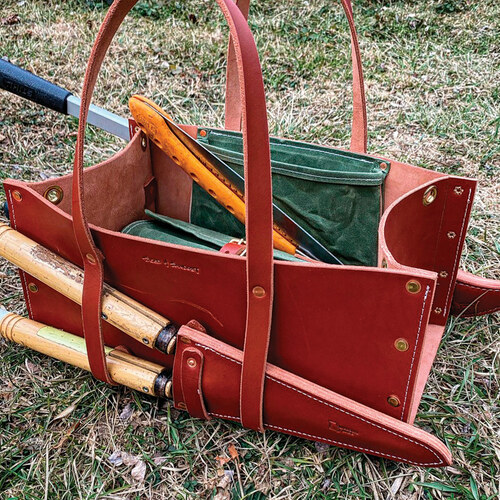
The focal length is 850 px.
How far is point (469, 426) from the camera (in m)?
0.980
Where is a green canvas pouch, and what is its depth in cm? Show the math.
Location: (307, 194)
Endpoints: (199, 140), (379, 212)
Size in pixels = sqrt((379 - 199)^2 + (212 - 140)^2) = 194 px
Actual size ≈ 24.4 cm
Distance = focal length * actual size / size in pixels = 850 * 24.4 / 194 = 106.9 cm
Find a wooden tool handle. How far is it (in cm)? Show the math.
Location: (193, 164)
Endpoints: (129, 100), (293, 254)
Size in pixels = sqrt((293 - 129)^2 + (254 - 100)^2) = 225 px
Actual size ≈ 27.8 cm
Distance = focal length * actual size / size in pixels = 850 * 27.8 / 225 = 105.0 cm
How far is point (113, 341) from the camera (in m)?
1.003
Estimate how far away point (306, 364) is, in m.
0.904
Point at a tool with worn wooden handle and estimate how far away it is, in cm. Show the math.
Location: (221, 179)
Endpoints: (129, 103), (341, 263)
Size in pixels = sqrt((341 - 129)^2 + (263 - 103)^2) = 266 px
Actual size ≈ 32.9 cm
Distance = focal length * actual size / size in pixels = 850 * 32.9 / 266 = 105.1 cm
